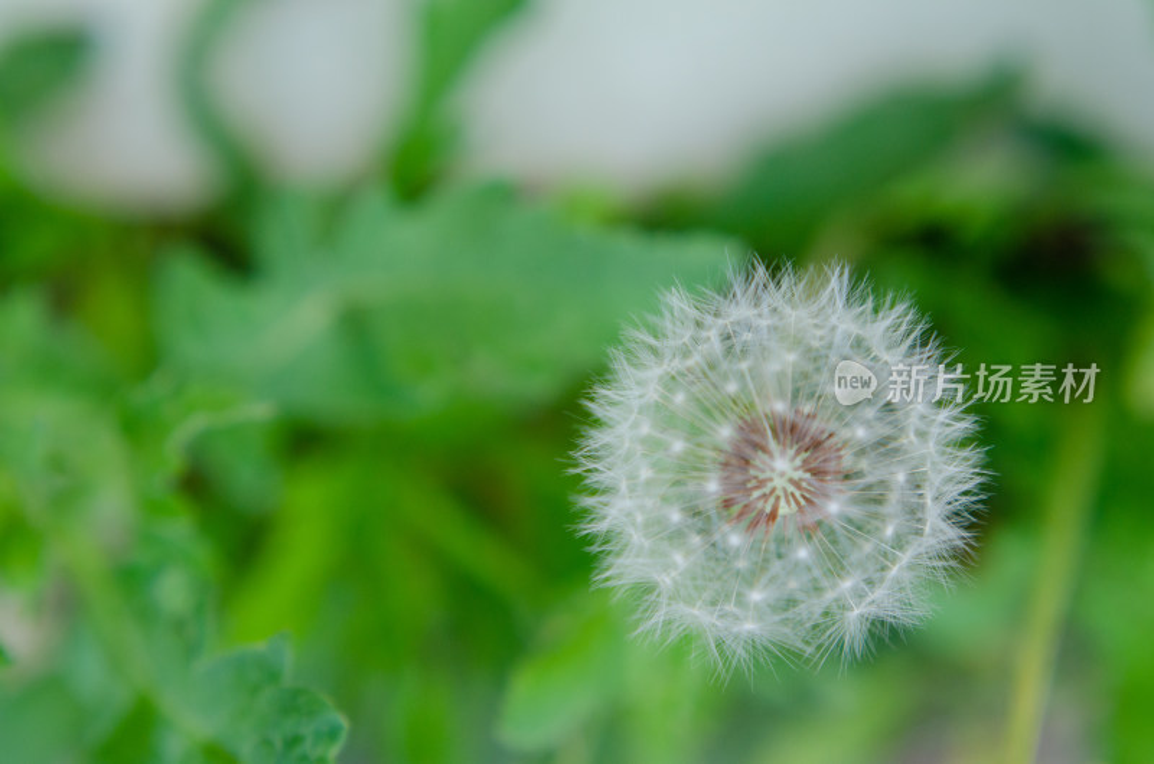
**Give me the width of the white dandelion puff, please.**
Probably around 41mm.

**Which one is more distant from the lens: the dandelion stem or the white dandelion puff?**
It would be the dandelion stem.

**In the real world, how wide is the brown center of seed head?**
13mm or so.

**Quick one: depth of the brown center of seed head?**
160mm, roughly.

